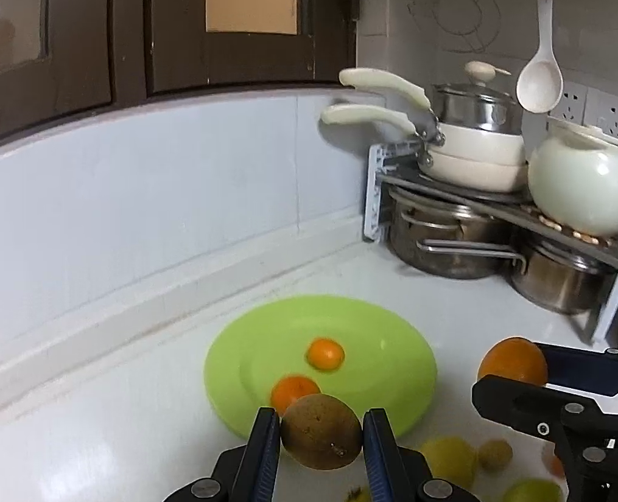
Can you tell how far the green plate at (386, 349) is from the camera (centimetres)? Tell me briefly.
Seen from the camera, the green plate at (386, 349) lies at a depth of 37.2 cm.

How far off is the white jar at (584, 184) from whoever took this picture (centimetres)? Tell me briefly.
The white jar at (584, 184) appears at a camera distance of 34.2 cm.

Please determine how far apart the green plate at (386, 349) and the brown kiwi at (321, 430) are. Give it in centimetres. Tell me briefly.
Between the green plate at (386, 349) and the brown kiwi at (321, 430), the distance is 28.1 cm.

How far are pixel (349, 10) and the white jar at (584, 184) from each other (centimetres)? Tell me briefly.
Straight-line distance, pixel (349, 10) to the white jar at (584, 184): 46.6 cm.

